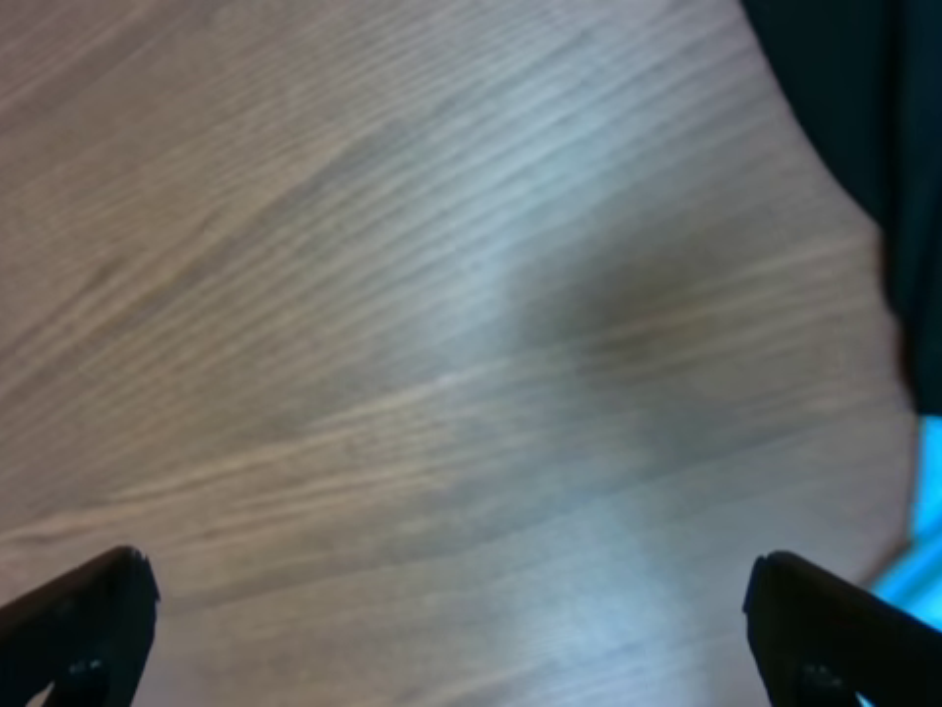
> Determine the axial distance between the fingertips and the black garment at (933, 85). Give it in mm. Use a full sentence.
The along-axis distance from the fingertips to the black garment works out to 175mm.
> To grab the black garment, do I steer left or right? Use a full sentence.
In the photo, the black garment is found to the right of the gripper.
